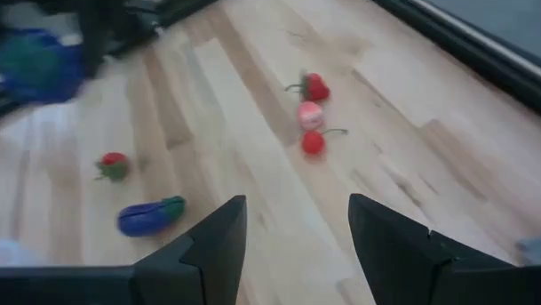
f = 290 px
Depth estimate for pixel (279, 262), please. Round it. The camera is 10 inches from pixel (279, 262).
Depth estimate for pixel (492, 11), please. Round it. The camera is 14 inches from pixel (492, 11).
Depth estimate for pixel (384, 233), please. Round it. The camera is 3 inches from pixel (384, 233).
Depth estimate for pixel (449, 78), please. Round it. The camera is 13 inches from pixel (449, 78).
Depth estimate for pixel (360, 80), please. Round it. The camera is 14 inches from pixel (360, 80).
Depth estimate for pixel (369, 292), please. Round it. The camera is 9 inches from pixel (369, 292).
